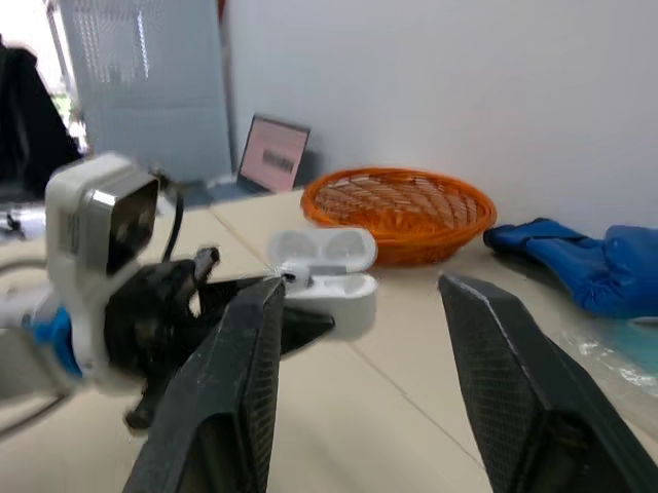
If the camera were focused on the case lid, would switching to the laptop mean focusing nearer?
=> No.
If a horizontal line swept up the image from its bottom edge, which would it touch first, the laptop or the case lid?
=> The case lid.
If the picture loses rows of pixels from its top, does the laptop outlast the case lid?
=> No.
